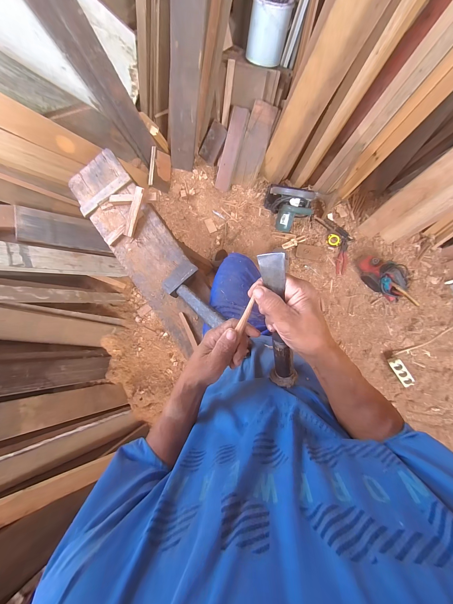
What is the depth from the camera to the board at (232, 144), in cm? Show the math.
Edges: (242, 107), (220, 190)
Actual span across the view ≈ 46.1 cm
Span in pixels = sqrt((242 - 220)^2 + (190 - 107)^2) = 86 px
Focal length ≈ 220 px
Depth = focal length * actual span / span in pixels = 220 * 46.1 / 86 = 117.9 cm
